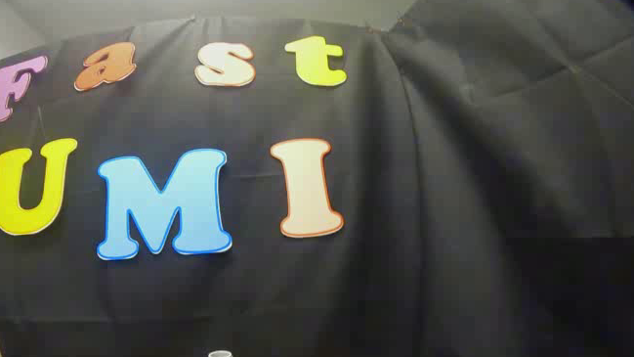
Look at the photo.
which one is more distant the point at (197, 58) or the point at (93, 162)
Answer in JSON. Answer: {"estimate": "point at (197, 58)"}
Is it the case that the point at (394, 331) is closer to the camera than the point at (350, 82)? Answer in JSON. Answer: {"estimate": true}
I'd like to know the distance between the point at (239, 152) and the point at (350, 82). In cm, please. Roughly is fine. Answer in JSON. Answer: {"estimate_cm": 45}
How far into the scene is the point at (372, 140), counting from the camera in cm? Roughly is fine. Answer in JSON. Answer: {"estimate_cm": 91}
